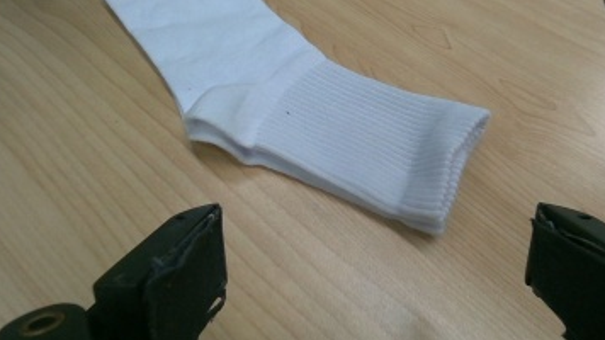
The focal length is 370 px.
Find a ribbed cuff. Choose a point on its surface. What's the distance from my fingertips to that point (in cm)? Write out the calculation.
Where the fingertips would meet: at (373, 221), depth ≈ 11.2 cm
Ribbed cuff: at (384, 150), depth ≈ 18.8 cm
Ahead = object depth - fingertip depth = 18.8 - 11.2 = 7.6 cm
Right of the fingertips ≈ 1.2 cm
Down from the fingertips ≈ -3.2 cm
Straight-line distance = √(ahead² + right² + down²) = √(7.6² + 1.2² + (-3.2)²) = 8.3 cm
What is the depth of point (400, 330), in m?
0.16
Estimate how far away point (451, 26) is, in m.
0.25
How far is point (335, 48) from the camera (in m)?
0.23
